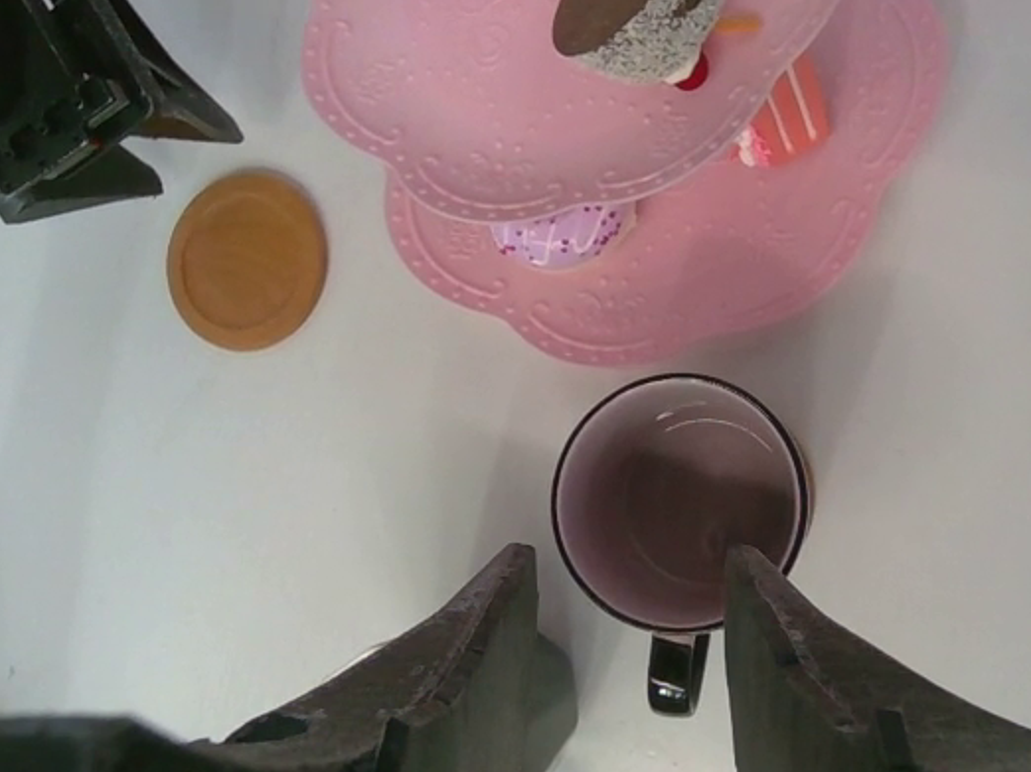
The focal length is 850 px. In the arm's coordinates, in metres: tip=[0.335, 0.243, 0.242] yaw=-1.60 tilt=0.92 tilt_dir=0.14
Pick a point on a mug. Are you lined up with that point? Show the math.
Mug: at (680, 498)
Spot straight below the gripper: (745, 508)
Gap right in the image ≈ -0.029 m
Gap up in the image ≈ 0.004 m
Image right, in the arm's axes = (cos(yaw), sin(yaw)) = (cos(-1.60), sin(-1.60)) = (-0.029, -1.000)
Image up, in the arm's axes = (-sin(yaw), cos(yaw)) = (1.000, -0.029)
Move = gap right · image right + gap up · image up = -0.029 · (-0.029, -1.000) + 0.004 · (1.000, -0.029) = (0.005, 0.029) m
Target = tip + move = (0.335, 0.243) + (0.005, 0.029) = (0.340, 0.272) m
Length of the move = √(0.005² + 0.029²) = 0.029 m
Lined up (within 0.02 m)? 0.029 ≥ 0.02, so no
